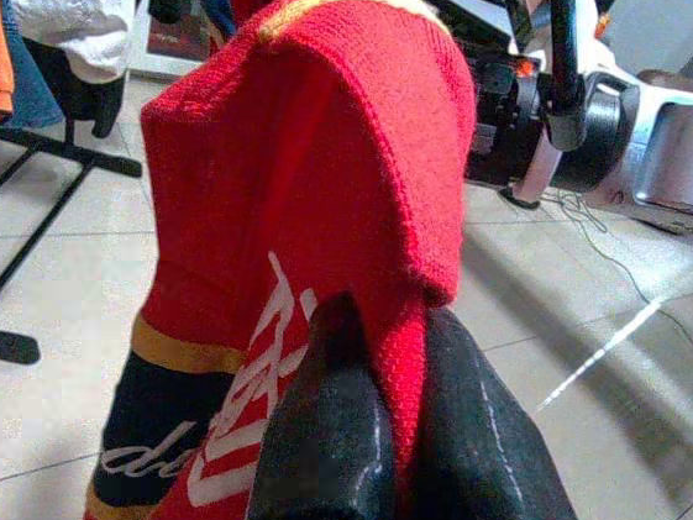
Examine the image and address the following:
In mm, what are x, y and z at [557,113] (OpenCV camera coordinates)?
(78, -54, 185)

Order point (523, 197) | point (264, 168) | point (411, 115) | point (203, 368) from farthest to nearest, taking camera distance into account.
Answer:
point (523, 197) → point (203, 368) → point (264, 168) → point (411, 115)

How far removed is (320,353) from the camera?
66mm

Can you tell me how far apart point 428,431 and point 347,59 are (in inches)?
2.10

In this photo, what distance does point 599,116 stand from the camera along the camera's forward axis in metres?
0.219

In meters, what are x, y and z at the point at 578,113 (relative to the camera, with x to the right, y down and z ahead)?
(0.084, -0.053, 0.182)

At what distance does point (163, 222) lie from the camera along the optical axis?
0.480 feet

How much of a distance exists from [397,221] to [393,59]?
32 millimetres

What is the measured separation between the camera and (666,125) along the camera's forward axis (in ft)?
0.693

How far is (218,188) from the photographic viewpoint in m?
0.131

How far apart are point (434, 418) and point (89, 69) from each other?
3.002 feet

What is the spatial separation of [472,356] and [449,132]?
37 mm

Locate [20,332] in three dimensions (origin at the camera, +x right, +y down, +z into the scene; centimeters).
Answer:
(-56.0, 12.5, 85.2)

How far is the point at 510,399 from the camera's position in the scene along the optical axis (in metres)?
0.065

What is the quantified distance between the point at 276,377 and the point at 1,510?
2.534 ft

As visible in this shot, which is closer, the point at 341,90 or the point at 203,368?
the point at 341,90

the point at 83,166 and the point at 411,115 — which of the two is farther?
the point at 83,166

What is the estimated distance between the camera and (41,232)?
1016 millimetres

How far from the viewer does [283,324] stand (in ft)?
0.430

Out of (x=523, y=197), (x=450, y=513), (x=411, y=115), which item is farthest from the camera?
(x=523, y=197)

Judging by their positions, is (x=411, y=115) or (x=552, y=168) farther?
(x=552, y=168)

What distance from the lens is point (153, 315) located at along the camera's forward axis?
182 millimetres

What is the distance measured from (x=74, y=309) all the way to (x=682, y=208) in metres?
0.962
